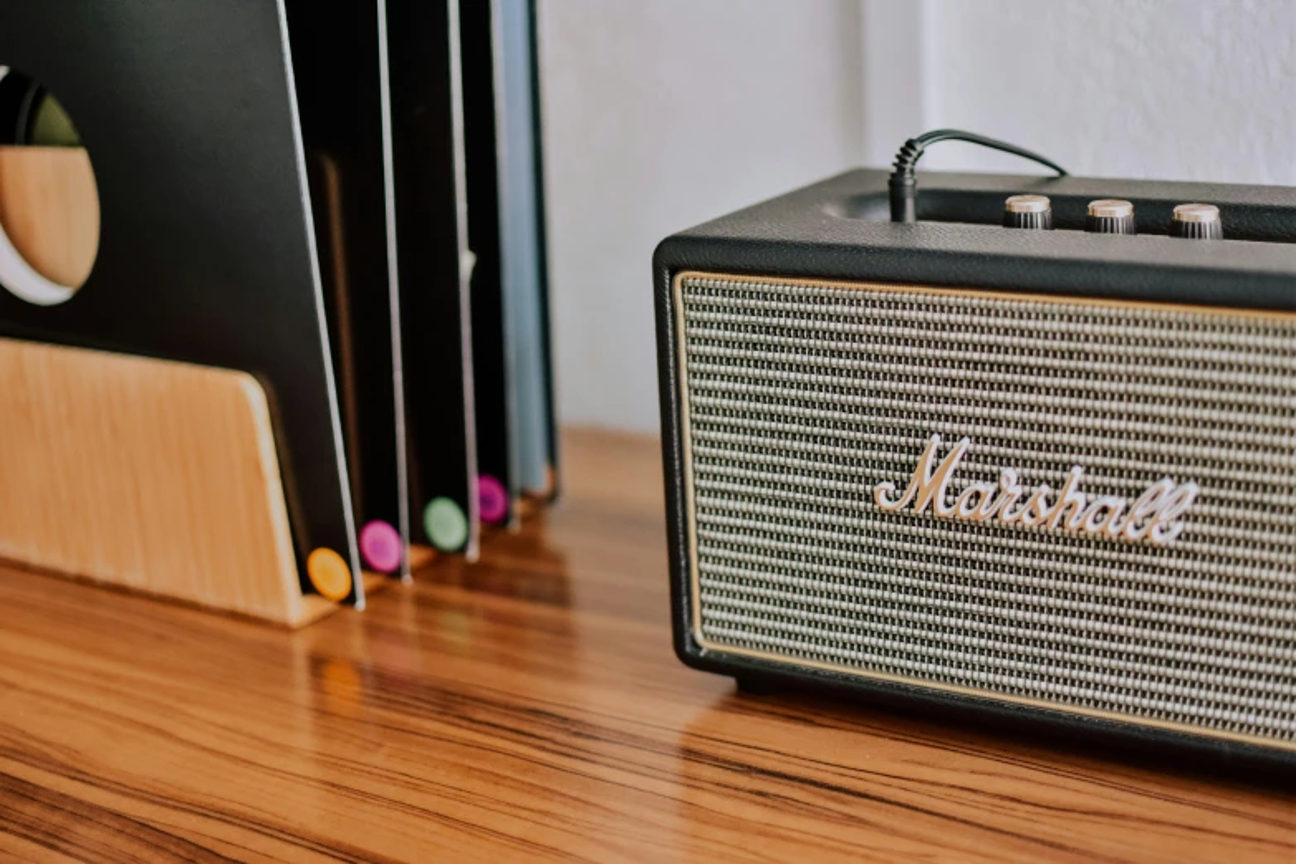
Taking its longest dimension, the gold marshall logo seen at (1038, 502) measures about 4.1 inches.
